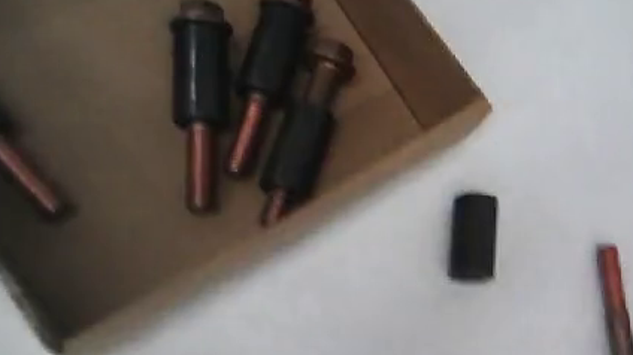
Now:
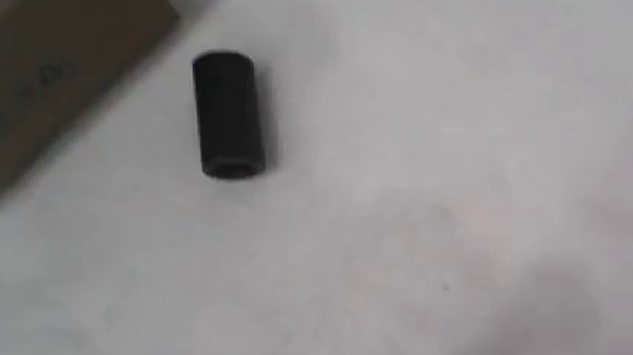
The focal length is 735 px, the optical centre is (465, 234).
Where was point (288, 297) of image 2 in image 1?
out of view
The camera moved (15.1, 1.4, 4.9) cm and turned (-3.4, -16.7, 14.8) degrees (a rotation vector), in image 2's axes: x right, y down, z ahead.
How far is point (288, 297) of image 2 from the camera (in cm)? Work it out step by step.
Same point in image 1: out of view, so can't triangulate
Depth by eye ≈ 22.8 cm
